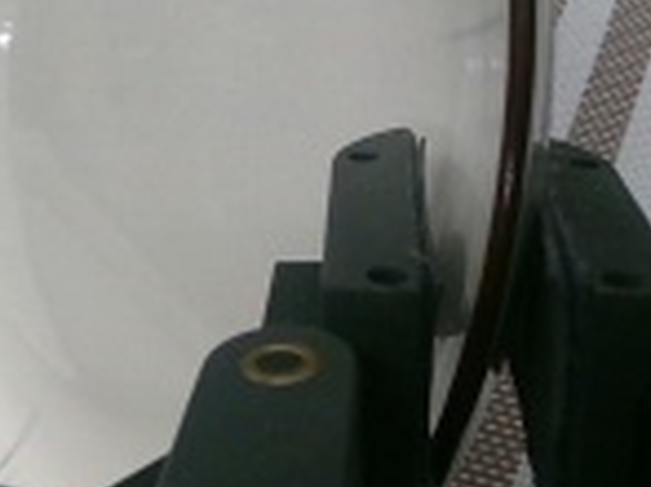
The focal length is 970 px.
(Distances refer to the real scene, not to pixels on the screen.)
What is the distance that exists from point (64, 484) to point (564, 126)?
11.7 centimetres

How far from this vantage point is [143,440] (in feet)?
0.53

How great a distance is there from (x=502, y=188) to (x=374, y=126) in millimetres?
44

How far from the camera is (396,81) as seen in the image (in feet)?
0.39

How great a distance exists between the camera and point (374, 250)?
0.08 m

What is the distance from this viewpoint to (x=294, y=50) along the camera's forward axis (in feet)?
0.45

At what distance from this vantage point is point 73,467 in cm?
16.8

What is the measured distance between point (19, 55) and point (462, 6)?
4.43 inches

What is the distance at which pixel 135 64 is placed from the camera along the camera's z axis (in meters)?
0.17

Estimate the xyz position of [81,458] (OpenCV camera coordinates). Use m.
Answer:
(-0.041, 0.036, 0.168)

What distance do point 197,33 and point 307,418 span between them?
0.11 m

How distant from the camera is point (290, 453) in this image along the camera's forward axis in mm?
62

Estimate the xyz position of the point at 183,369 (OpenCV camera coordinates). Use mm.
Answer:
(-23, 20, 160)

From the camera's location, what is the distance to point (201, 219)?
0.528 feet

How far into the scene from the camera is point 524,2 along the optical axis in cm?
7.9

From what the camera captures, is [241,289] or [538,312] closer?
[538,312]

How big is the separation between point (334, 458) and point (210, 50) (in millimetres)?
106

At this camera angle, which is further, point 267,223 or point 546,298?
point 267,223

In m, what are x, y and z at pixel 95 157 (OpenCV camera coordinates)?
(-0.042, -0.016, 0.178)
